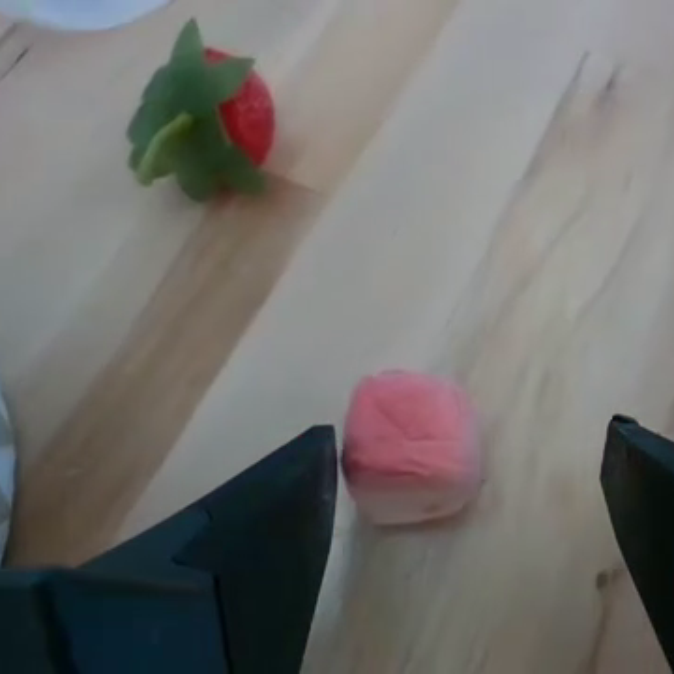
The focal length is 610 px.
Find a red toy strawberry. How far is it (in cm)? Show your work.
Position in the image: (201, 130)
Opposite edges: (185, 192), (225, 54)
Size in pixels = √((225 - 185)² + (192 - 54)²) = 144 px
Real size ≈ 3.5 cm
Distance from the camera = focal length · real size / size in pixels = 610 · 3.5 / 144 = 14.8 cm
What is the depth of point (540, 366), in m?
0.140
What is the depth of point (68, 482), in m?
0.135
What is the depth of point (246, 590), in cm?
6.6
